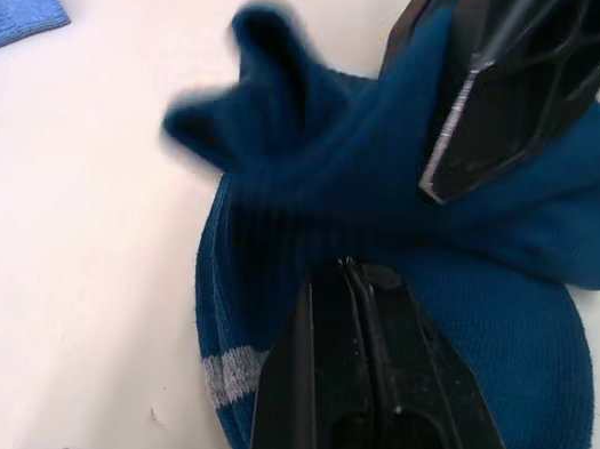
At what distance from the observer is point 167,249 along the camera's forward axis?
0.113 m

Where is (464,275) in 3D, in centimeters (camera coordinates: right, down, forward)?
(3.7, 1.2, 10.0)

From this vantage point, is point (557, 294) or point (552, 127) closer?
point (552, 127)

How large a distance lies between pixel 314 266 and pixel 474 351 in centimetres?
3.8

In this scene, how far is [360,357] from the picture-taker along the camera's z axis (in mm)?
62

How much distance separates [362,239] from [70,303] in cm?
7.1

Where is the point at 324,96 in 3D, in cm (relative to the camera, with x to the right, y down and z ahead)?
(0.4, -2.1, 7.2)

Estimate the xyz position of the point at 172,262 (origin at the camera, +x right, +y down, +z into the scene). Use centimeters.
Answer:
(-3.1, 0.9, 11.0)

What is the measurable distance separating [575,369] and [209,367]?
2.91 inches

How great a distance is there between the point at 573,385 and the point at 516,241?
0.100ft

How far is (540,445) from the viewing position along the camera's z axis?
8.1 cm

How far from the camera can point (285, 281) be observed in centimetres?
9.5

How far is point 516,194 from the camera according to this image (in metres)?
0.088

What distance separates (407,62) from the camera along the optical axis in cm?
6.5

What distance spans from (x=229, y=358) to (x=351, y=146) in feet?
0.162

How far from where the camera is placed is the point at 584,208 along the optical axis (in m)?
0.094

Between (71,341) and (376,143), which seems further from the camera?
(71,341)

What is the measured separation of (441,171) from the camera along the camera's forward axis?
6.6 centimetres

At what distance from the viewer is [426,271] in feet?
0.328

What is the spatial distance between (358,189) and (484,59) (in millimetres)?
27
